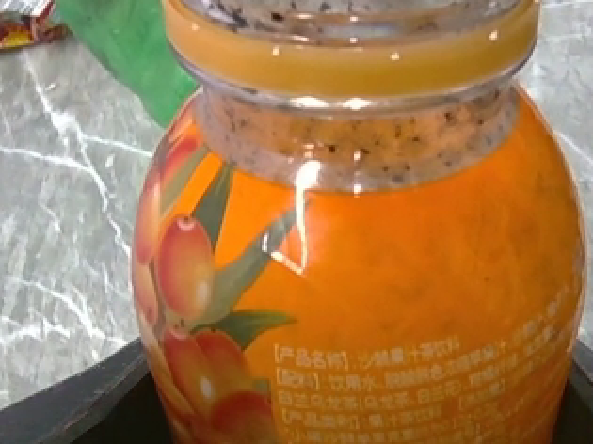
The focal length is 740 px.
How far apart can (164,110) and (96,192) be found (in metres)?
0.08

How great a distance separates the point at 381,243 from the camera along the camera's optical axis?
7.4 cm

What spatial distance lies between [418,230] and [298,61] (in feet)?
0.07

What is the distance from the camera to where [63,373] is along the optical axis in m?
0.42

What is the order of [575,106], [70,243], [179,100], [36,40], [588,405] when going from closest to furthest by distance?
1. [588,405]
2. [575,106]
3. [179,100]
4. [70,243]
5. [36,40]

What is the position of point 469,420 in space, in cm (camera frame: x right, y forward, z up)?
(2.0, 8.3, -2.3)

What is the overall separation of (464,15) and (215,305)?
0.04 metres

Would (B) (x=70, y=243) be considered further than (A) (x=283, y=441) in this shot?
Yes

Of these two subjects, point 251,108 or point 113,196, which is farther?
point 113,196

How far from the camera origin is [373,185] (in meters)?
0.07

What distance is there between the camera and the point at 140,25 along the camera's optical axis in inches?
14.42

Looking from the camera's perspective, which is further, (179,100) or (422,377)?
(179,100)

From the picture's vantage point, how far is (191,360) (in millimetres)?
86

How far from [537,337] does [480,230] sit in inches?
0.67

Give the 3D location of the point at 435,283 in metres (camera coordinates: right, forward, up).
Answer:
(0.014, 0.075, -0.006)

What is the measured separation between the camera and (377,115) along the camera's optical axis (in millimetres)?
69

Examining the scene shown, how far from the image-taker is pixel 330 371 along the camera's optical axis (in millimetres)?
77

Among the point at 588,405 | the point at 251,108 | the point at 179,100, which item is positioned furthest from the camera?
the point at 179,100

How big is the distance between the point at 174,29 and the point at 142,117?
41.5 centimetres

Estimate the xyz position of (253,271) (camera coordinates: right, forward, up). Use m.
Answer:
(-0.004, 0.077, -0.005)

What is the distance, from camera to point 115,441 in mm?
100

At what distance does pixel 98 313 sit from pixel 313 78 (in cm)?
38.7

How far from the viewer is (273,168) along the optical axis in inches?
2.96
